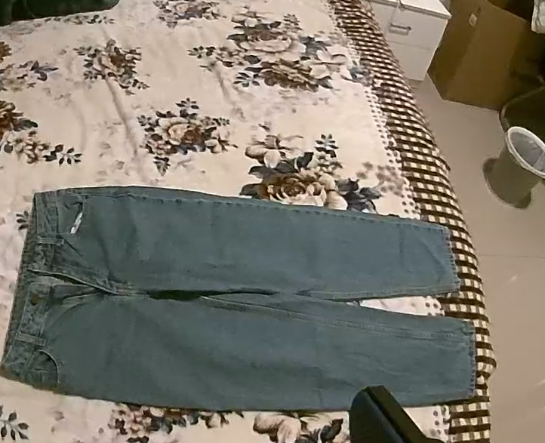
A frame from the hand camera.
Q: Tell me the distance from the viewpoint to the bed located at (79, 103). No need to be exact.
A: 93 cm.
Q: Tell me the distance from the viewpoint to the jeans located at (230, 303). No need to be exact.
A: 74 cm.
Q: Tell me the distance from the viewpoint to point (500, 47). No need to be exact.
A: 181 cm.
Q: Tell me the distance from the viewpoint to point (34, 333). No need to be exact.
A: 64 cm.
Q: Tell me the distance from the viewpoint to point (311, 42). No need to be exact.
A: 125 cm.
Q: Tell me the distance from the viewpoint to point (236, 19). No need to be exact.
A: 125 cm.
